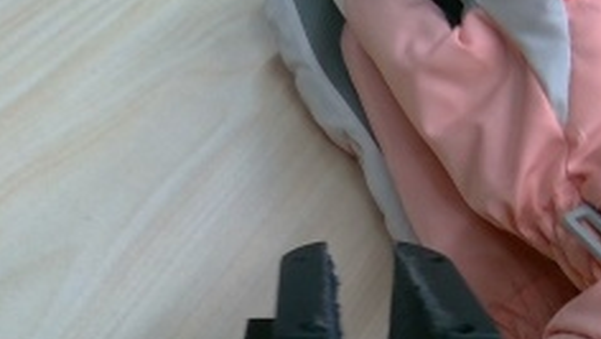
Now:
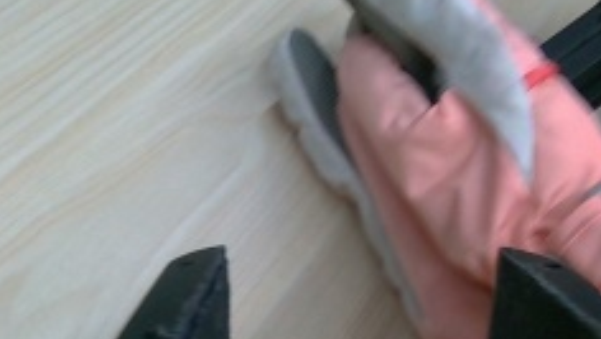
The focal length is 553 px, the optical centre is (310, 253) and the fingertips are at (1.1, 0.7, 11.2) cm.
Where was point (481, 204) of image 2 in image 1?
[508, 144]
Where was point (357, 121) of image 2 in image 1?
[365, 48]
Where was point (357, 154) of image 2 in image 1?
[363, 90]
